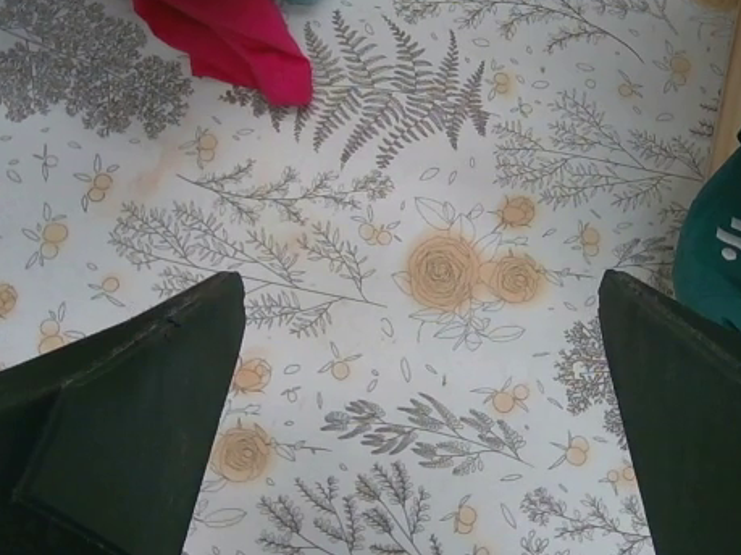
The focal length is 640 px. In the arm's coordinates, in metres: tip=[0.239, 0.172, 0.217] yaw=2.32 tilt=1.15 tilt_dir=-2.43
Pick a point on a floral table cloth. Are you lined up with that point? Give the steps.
Floral table cloth: at (499, 146)
Spot straight below the gripper: (399, 343)
Error right in the picture ≈ 0.057 m
Error up in the picture ≈ 0.115 m
Picture right, in the arm's axes = (cos(yaw), sin(yaw)) = (cos(2.32), sin(2.32)) = (-0.681, 0.732)
Picture up, in the arm's axes = (-sin(yaw), cos(yaw)) = (-0.732, -0.681)
Move = error right · picture right + error up · picture up = 0.057 · (-0.681, 0.732) + 0.115 · (-0.732, -0.681) = (-0.123, -0.037) m
Goal = tip + move = (0.239, 0.172) + (-0.123, -0.037) = (0.116, 0.135) m
Length of the move = √((-0.123)² + (-0.037)²) = 0.128 m
Lined up (within 0.02 m)? 0.128 ≥ 0.02, so no
